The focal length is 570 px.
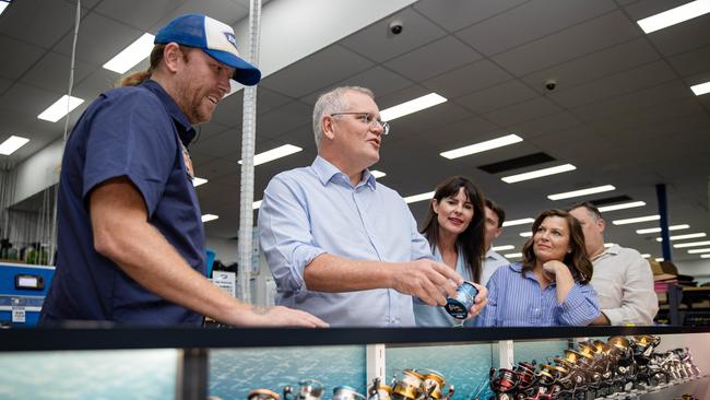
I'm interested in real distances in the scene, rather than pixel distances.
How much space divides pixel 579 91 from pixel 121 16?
4770 mm

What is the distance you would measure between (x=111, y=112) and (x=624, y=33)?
494 cm

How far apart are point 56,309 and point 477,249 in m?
2.22

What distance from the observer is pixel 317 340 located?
2.85 ft

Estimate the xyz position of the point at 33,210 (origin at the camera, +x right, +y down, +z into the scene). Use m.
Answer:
(-6.35, 0.20, 11.16)

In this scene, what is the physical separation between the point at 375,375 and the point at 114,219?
0.64 metres

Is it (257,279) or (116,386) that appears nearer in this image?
(116,386)

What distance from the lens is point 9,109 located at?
7480 millimetres

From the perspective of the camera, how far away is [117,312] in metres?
1.20

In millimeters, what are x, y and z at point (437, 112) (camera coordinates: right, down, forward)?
(984, -1049, 6746)

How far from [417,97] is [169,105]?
202 inches

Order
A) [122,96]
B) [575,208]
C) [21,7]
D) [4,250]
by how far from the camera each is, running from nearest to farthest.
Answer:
[122,96]
[575,208]
[21,7]
[4,250]

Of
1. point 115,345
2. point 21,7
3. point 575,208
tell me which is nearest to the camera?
point 115,345

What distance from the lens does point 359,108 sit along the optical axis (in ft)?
6.63

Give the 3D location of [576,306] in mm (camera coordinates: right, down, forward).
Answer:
(953, 459, 2438)

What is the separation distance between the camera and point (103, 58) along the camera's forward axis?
19.7 ft

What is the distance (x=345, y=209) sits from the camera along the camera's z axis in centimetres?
194

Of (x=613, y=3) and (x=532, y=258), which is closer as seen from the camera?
(x=532, y=258)

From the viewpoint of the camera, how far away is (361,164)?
6.68 ft

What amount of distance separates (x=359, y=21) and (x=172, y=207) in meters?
3.85

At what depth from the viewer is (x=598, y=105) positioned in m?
6.66

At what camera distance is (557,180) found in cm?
1005

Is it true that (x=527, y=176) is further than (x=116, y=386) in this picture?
Yes
